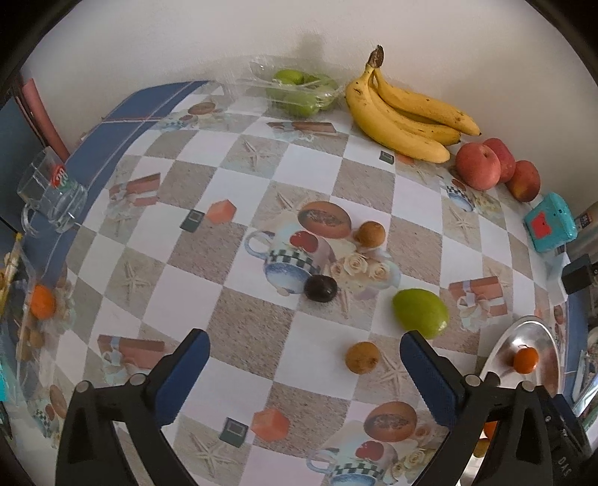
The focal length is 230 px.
**Question:** Based on this photo, what's the distance between the spot at pixel column 139, row 406 and the spot at pixel column 190, row 156?
A) 6 inches
B) 11 inches
C) 22 inches
D) 3 inches
**Answer:** B

**Question:** What's the camera depth reading for the spot at pixel column 139, row 406?
A) 1 inch
B) 2 inches
**Answer:** B

**Question:** Would the spot at pixel column 379, row 93 be more than 4.6 inches from the camera in this shot?
A) Yes
B) No
**Answer:** A

**Question:** Which object lies further away from the lens, the spot at pixel column 218, row 373 or the spot at pixel column 450, row 170?
A) the spot at pixel column 218, row 373
B) the spot at pixel column 450, row 170
**Answer:** B

**Question:** Compare the depth of the spot at pixel column 438, row 89 and the spot at pixel column 168, row 406. Which is farther?
A) the spot at pixel column 438, row 89
B) the spot at pixel column 168, row 406
**Answer:** A

**Question:** If you measured straight from the spot at pixel column 450, row 170 to the spot at pixel column 438, row 89 with a ruler, what would you get?
A) 6 inches
B) 4 inches
**Answer:** A

**Question:** How far does the spot at pixel column 190, row 156 lie from the point of view of this shot?
A) 5 inches
B) 10 inches
**Answer:** B

**Question:** The spot at pixel column 379, row 93 and the spot at pixel column 168, row 406: distance?
A) 35 inches
B) 52 inches
C) 15 inches
D) 23 inches
**Answer:** C

